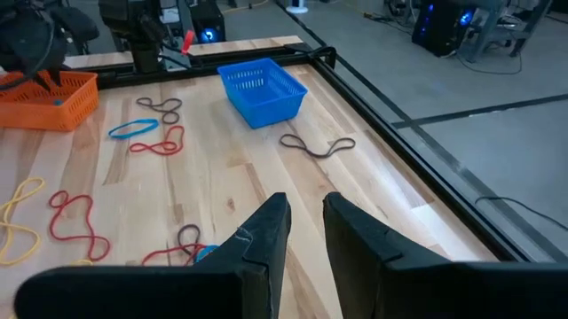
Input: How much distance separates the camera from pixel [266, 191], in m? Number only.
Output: 0.398
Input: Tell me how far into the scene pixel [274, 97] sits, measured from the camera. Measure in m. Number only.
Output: 0.580
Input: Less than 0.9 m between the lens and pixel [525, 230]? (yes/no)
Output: no
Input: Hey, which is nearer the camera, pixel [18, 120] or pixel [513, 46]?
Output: pixel [18, 120]
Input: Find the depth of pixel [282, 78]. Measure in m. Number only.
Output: 0.551
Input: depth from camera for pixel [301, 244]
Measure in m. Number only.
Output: 0.340
